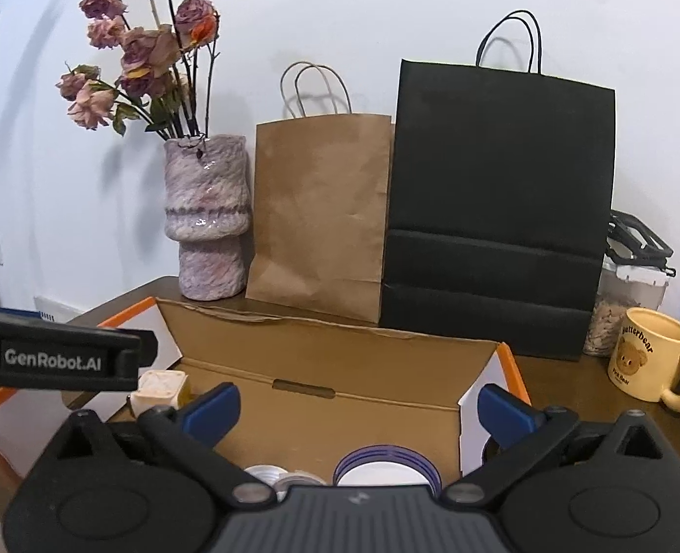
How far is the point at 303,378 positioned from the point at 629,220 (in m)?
0.46

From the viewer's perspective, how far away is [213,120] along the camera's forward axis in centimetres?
56.0

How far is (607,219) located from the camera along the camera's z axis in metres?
0.32

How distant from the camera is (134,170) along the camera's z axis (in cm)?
65.1

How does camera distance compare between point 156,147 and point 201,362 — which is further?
point 156,147

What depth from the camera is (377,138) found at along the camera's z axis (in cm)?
44.1

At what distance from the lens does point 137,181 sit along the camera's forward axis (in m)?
0.66

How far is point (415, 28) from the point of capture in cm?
42.5

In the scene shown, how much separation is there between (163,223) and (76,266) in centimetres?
40.0

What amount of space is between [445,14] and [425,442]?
1.746ft

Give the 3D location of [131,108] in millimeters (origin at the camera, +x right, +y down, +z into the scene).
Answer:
(-318, -258, 442)

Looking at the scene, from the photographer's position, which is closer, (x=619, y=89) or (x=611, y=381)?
(x=611, y=381)

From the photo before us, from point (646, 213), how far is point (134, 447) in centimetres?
60.7

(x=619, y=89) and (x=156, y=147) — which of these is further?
(x=156, y=147)

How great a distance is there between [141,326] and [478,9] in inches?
22.78

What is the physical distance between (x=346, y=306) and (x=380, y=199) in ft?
0.48

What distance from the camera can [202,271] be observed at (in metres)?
0.51

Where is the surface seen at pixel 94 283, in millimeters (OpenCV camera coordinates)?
(-635, 6, 786)

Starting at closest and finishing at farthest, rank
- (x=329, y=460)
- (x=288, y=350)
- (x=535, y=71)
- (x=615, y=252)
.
(x=329, y=460), (x=288, y=350), (x=615, y=252), (x=535, y=71)

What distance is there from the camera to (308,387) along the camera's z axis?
12.49 inches

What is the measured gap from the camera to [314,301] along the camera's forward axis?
49.2 cm

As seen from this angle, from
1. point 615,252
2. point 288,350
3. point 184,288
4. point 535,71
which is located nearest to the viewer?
point 288,350

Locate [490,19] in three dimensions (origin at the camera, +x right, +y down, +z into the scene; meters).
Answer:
(0.203, -0.369, 0.387)
